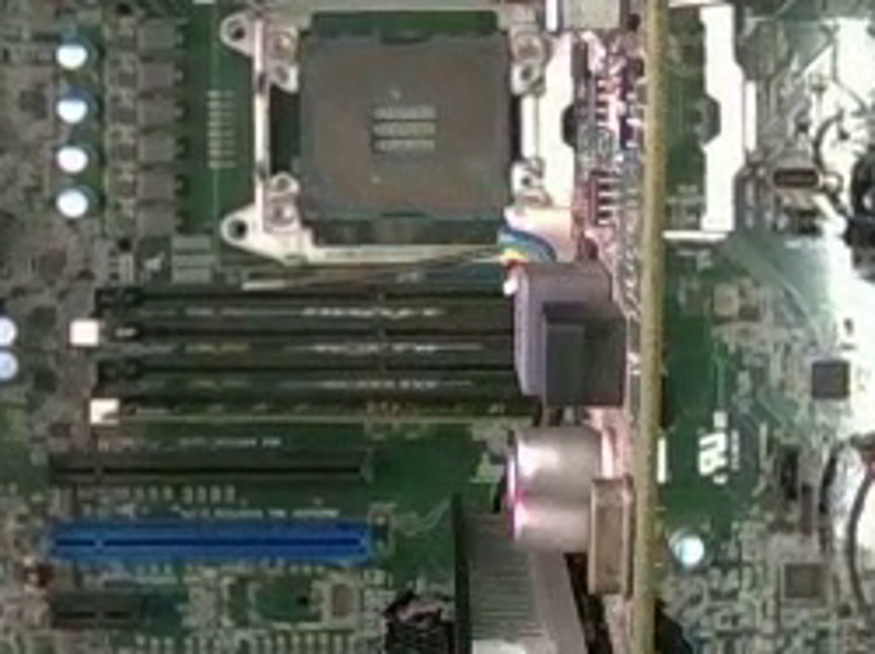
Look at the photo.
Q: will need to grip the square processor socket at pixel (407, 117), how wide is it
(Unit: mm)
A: ~59 mm
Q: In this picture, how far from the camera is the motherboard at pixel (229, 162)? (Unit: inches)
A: ~15.3 in
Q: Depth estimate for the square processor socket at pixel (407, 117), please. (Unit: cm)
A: ~38.7 cm
